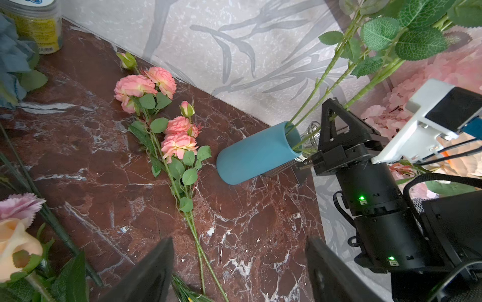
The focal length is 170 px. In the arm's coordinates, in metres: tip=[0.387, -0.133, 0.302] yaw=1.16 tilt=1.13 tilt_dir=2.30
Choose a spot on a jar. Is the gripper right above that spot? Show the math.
Jar: at (44, 13)
Going straight down, the gripper lands at: (129, 247)
Offset right in the image ≈ -0.204 m
Offset up in the image ≈ 0.284 m
Image right, in the arm's axes = (cos(yaw), sin(yaw)) = (cos(1.16), sin(1.16)) = (0.399, 0.917)
Image up, in the arm's axes = (-sin(yaw), cos(yaw)) = (-0.917, 0.399)
Move = offset right * image right + offset up * image up = -0.204 * (0.399, 0.917) + 0.284 * (-0.917, 0.399) = (-0.342, -0.074) m
Goal = tip + move = (0.387, -0.133) + (-0.342, -0.074) = (0.045, -0.207) m
Distance to move = sqrt((-0.342)^2 + (-0.074)^2) = 0.350 m
Lined up (within 0.02 m)? 0.350 >= 0.02, so no
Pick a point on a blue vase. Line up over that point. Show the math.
Blue vase: at (263, 151)
Going straight down, the gripper lands at: (129, 247)
Offset right in the image ≈ 0.169 m
Offset up in the image ≈ 0.163 m
Image right, in the arm's axes = (cos(yaw), sin(yaw)) = (cos(1.16), sin(1.16)) = (0.399, 0.917)
Image up, in the arm's axes = (-sin(yaw), cos(yaw)) = (-0.917, 0.399)
Move = offset right * image right + offset up * image up = 0.169 * (0.399, 0.917) + 0.163 * (-0.917, 0.399) = (-0.082, 0.220) m
Goal = tip + move = (0.387, -0.133) + (-0.082, 0.220) = (0.305, 0.087) m
Distance to move = sqrt((-0.082)^2 + 0.220^2) = 0.235 m
Lined up before the move (within 0.02 m)? 0.235 >= 0.02, so no
